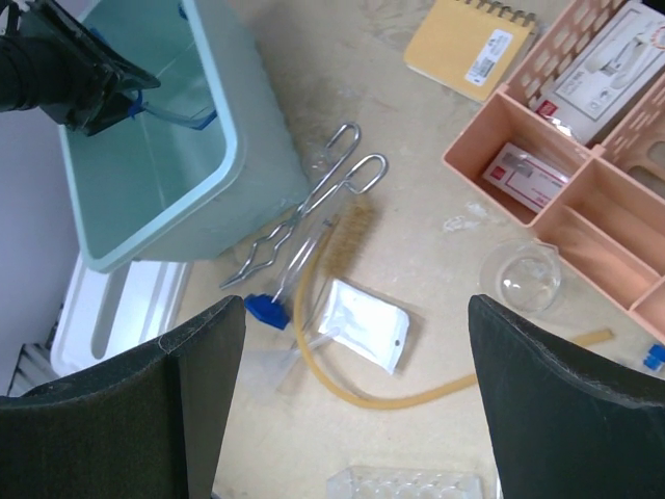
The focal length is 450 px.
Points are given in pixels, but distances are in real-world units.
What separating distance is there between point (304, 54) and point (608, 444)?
21.03 inches

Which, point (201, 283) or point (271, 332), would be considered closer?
point (271, 332)

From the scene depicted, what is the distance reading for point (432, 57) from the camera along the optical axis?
1.422 feet

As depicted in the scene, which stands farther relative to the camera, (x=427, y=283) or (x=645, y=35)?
(x=427, y=283)

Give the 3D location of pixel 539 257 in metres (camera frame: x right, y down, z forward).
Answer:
(0.174, 0.007, 0.367)

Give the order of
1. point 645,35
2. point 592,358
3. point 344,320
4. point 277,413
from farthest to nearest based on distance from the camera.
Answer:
point 277,413
point 344,320
point 645,35
point 592,358

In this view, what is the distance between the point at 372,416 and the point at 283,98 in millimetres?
366

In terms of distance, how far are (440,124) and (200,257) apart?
0.301 meters

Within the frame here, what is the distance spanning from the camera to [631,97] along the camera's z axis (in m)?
0.312

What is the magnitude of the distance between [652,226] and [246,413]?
0.430 metres

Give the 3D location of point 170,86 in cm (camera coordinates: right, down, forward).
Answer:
(-21.2, -21.4, 60.9)

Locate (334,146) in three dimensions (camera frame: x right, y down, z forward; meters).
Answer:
(0.002, -0.111, 0.490)

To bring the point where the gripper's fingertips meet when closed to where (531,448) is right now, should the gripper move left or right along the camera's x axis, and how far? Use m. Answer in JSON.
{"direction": "right", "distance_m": 0.034}

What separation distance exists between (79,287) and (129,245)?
1.061 feet

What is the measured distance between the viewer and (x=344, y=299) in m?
0.452

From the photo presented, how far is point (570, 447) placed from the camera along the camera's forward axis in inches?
2.93

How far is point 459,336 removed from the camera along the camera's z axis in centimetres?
39.3

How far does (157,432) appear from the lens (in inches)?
3.42

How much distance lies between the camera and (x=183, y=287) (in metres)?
0.579

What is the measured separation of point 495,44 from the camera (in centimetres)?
39.9

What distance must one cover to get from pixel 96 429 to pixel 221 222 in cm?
39.4

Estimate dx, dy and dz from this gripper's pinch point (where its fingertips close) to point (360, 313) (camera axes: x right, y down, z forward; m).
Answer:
(0.019, 0.045, 0.291)

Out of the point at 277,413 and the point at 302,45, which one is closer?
the point at 277,413

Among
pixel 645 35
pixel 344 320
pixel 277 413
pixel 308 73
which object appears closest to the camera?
pixel 645 35

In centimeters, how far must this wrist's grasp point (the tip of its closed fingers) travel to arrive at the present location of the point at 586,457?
8.8

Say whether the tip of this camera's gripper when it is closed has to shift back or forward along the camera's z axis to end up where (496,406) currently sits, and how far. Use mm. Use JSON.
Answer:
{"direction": "back", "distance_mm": 33}

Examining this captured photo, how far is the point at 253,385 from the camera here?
19.89 inches
